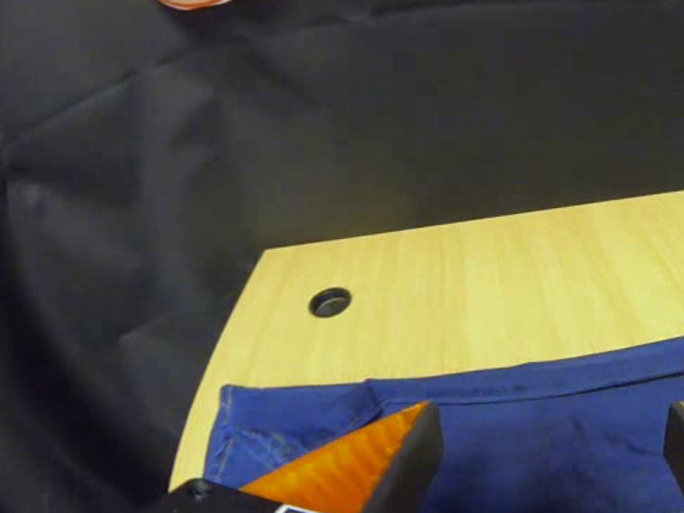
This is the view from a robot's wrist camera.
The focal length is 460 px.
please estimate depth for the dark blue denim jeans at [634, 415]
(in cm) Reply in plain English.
The z-distance from the camera to the dark blue denim jeans at [634, 415] is 28.2 cm.
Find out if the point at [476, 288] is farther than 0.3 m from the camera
yes
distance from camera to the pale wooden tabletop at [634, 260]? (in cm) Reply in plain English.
The camera sees the pale wooden tabletop at [634, 260] at a depth of 44.6 cm.
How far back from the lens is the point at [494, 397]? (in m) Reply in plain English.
The distance from the camera to the point at [494, 397] is 0.359 m.
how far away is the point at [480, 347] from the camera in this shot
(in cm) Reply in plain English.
The distance from the camera to the point at [480, 347] is 43.2 cm.
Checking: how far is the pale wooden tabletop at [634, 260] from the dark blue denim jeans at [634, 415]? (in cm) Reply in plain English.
Taking depth into account, the pale wooden tabletop at [634, 260] and the dark blue denim jeans at [634, 415] are 25.2 cm apart.
